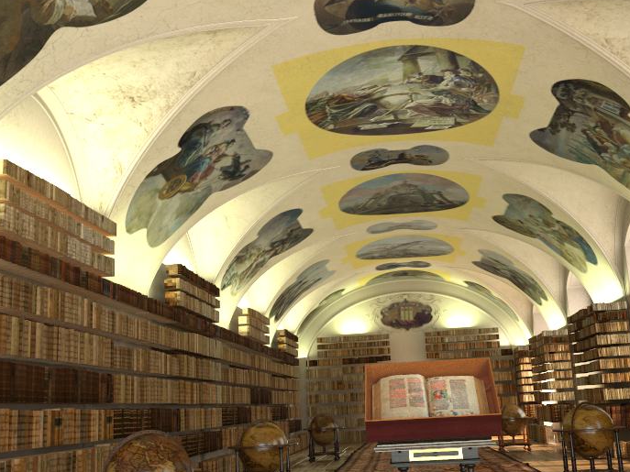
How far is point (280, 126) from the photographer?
1621 cm

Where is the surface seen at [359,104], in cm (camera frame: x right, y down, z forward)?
(90, -263, 1617)

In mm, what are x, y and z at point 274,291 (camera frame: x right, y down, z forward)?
(-1438, 2006, 29271)

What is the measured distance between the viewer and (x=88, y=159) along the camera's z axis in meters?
13.9

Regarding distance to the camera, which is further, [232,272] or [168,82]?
[232,272]

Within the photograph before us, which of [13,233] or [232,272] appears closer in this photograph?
[13,233]

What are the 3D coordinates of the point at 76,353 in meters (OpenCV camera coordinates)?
(-3.46, 1.70, 11.97)

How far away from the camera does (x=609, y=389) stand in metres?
20.1

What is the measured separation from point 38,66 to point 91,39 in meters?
0.76

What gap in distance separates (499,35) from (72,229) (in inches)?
288

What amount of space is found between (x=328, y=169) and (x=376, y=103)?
12.8 feet

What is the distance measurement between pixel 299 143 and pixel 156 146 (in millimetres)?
4263

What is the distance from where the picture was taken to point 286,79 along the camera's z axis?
46.8 ft

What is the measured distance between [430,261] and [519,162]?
1525 centimetres

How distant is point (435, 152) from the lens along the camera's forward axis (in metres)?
19.5

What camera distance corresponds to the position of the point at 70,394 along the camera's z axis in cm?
1161

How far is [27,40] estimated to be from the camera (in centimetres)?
967

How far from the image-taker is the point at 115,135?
13696 millimetres

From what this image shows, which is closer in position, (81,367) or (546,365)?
(81,367)

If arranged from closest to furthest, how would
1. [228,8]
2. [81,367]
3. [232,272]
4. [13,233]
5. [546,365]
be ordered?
[13,233] → [228,8] → [81,367] → [232,272] → [546,365]

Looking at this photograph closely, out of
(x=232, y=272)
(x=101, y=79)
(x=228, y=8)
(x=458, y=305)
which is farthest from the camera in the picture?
(x=458, y=305)

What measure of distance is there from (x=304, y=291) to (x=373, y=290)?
6.89m

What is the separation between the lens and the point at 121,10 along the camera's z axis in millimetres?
10349
